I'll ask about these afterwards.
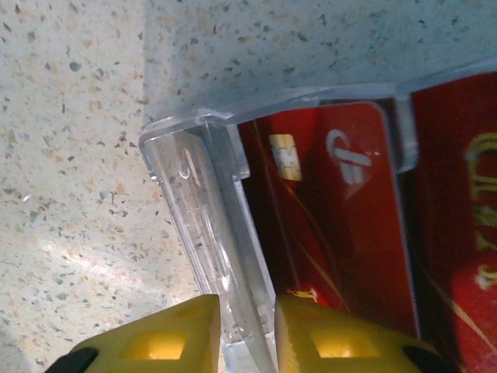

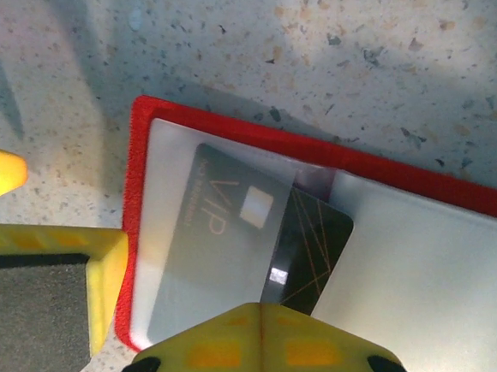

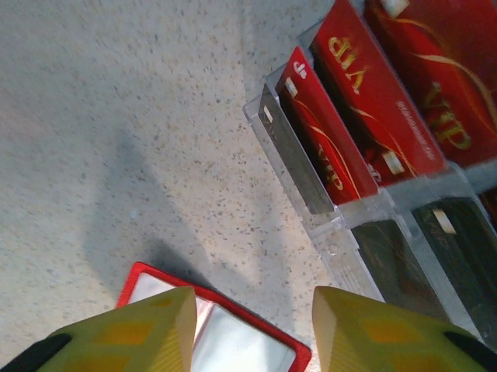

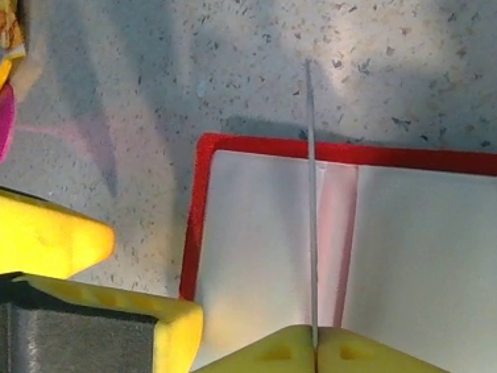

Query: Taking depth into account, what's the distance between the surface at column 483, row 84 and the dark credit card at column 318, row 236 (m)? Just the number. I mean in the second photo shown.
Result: 0.054
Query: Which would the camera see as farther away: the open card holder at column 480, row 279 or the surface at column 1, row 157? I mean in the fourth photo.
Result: surface at column 1, row 157
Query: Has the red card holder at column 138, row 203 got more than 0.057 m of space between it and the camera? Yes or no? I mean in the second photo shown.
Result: Yes.
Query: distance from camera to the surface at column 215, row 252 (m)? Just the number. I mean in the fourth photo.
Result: 0.192
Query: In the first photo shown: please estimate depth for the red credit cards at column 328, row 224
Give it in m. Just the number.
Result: 0.073
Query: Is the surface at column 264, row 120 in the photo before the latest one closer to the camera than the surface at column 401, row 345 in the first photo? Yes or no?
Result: No.
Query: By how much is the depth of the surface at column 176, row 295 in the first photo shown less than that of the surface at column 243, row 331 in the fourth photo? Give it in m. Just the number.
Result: 0.034
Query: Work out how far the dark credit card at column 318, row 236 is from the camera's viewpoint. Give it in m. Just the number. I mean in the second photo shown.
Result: 0.094
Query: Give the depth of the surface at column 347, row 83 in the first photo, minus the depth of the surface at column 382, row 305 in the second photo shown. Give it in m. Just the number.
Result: 0.032
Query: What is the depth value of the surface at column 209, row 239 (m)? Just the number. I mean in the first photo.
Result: 0.133
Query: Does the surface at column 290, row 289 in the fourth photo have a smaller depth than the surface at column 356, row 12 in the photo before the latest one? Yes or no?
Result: No.
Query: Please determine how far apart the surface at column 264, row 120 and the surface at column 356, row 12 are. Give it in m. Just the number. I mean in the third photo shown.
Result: 0.105
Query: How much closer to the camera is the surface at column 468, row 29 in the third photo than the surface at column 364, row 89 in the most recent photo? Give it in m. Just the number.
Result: 0.046
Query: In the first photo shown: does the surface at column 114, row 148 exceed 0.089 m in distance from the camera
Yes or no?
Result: Yes.
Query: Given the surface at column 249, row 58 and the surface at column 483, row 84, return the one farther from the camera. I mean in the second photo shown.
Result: surface at column 249, row 58
